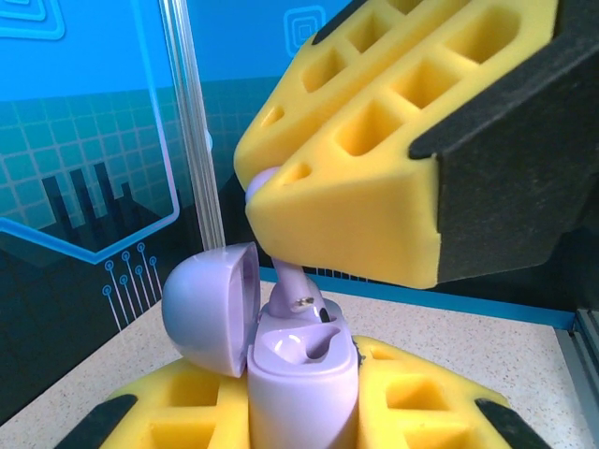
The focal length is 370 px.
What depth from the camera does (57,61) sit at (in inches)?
20.33

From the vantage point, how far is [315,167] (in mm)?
64

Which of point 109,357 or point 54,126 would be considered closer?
point 54,126

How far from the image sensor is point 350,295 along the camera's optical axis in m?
0.724

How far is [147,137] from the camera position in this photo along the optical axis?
0.675m

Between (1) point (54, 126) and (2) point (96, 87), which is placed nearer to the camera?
(1) point (54, 126)

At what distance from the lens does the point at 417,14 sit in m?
0.067

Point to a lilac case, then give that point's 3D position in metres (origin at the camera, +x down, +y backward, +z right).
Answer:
[301, 383], at (0.025, -0.056, 0.000)

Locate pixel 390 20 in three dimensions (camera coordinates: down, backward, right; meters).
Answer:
(-0.041, -0.073, 0.018)

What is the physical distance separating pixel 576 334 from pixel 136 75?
85.6 centimetres

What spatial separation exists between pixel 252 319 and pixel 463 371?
53.1 centimetres

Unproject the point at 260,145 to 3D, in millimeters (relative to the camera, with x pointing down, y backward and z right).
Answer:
(-17, -77, -8)

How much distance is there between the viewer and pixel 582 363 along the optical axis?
1.691 feet

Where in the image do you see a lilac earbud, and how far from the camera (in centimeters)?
(292,285), 7.8 centimeters

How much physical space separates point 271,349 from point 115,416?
0.027 m

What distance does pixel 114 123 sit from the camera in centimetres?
60.9

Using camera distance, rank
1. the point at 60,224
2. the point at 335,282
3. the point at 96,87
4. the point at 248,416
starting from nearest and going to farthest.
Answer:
the point at 248,416
the point at 60,224
the point at 96,87
the point at 335,282

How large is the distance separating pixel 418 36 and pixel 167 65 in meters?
0.744

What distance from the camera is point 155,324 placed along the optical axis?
2.184 ft
